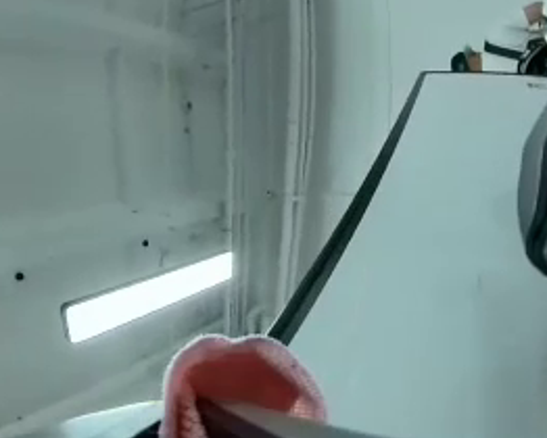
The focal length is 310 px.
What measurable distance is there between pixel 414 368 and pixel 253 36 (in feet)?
9.68

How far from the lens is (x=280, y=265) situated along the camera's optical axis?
8.969 feet

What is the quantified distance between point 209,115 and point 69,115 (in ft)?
4.43

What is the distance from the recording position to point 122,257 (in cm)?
218.8

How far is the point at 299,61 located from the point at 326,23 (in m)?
0.56

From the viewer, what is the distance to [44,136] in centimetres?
157.7

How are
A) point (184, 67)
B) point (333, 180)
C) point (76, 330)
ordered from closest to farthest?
point (76, 330), point (184, 67), point (333, 180)

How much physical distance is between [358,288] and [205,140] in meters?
2.72

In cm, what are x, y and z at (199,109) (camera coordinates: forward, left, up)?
(269.6, 61.9, 98.9)

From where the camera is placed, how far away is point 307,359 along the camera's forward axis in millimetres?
240

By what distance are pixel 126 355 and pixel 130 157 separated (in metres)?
1.66

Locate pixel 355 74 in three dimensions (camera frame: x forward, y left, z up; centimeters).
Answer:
(267.1, -73.7, 121.5)

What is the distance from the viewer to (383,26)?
249.7 cm

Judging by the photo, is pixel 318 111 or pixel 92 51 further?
pixel 318 111

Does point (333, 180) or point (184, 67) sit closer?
point (184, 67)

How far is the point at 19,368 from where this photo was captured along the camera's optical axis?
1485mm

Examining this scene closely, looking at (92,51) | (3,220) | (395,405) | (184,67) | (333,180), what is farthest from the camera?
(333,180)

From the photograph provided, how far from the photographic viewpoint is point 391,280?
298mm

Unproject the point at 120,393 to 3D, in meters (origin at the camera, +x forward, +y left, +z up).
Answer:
(2.158, 1.194, -1.469)

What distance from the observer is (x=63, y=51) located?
1595 millimetres

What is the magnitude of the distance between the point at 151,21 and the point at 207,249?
6.850 ft

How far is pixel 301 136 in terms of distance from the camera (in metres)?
2.57

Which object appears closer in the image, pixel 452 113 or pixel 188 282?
pixel 452 113
